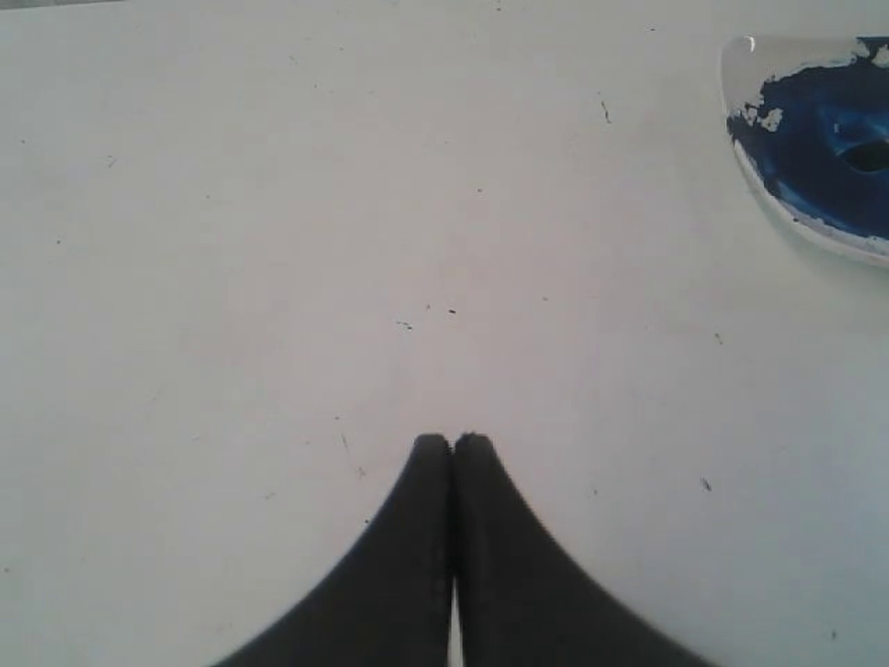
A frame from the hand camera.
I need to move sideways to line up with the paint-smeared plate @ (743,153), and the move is 16 centimetres to the right.
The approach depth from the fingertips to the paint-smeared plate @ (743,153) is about 27 centimetres.
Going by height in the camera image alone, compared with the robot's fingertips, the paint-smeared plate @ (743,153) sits higher.
